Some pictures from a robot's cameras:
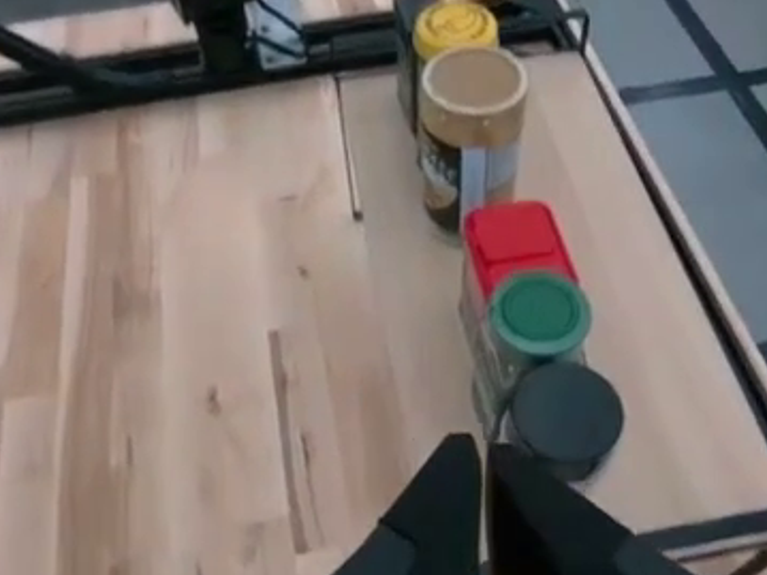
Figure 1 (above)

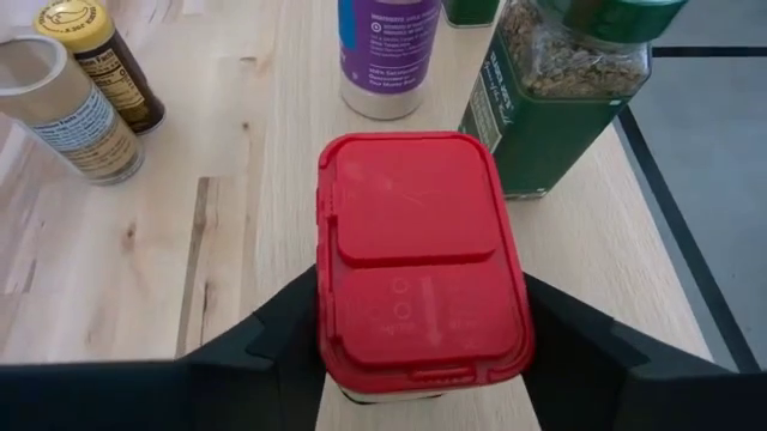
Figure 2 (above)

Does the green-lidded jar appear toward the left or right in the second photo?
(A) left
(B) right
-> (B) right
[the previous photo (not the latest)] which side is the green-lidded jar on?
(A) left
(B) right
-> (B) right
